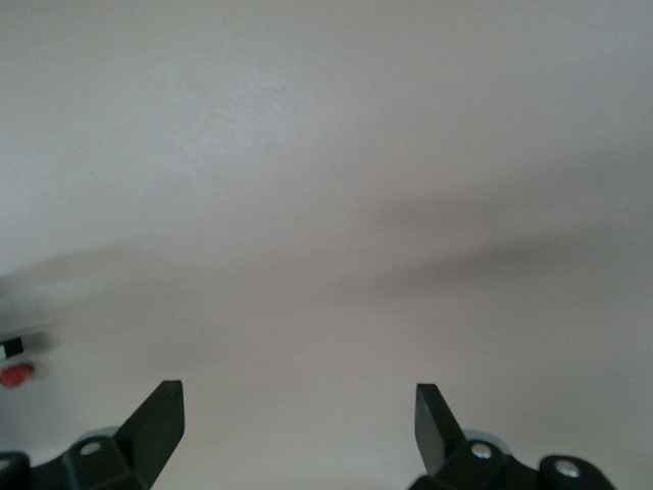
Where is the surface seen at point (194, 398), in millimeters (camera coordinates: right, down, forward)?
(-182, 206, 532)

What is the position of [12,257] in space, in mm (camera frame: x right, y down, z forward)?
(-413, 15, 511)

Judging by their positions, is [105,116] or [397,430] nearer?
[105,116]

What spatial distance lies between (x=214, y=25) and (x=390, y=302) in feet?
1.166

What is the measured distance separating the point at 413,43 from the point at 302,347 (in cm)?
36.2

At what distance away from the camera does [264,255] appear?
466 mm

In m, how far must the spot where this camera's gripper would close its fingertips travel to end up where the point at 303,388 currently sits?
0.363

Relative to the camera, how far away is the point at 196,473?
0.565 meters

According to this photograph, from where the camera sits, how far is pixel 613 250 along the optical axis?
16.42 inches

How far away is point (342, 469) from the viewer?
1.742ft

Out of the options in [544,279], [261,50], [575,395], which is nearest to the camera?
[261,50]

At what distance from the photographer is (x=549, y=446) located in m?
0.486

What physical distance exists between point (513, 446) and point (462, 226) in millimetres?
294

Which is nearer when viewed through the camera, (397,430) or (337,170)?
(337,170)

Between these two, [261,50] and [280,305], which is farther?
[280,305]

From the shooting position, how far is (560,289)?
0.435 meters

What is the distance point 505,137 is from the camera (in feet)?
1.316

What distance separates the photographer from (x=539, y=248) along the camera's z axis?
426mm

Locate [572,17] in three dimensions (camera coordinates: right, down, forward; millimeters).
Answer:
(229, -215, 367)

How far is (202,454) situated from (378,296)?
13.67 inches

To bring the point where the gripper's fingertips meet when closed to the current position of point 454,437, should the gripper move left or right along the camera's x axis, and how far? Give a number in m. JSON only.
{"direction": "right", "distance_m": 0.047}

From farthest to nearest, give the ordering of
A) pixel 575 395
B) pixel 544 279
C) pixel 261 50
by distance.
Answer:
pixel 575 395 → pixel 544 279 → pixel 261 50

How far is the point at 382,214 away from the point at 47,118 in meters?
0.403

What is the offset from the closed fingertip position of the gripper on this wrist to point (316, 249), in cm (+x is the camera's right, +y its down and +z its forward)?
(-0.3, -5.6, 29.3)

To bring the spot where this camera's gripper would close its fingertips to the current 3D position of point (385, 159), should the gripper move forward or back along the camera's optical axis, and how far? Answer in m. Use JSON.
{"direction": "forward", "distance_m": 0.258}

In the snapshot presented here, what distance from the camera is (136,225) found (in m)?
0.476

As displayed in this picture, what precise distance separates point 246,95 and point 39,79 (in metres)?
0.243
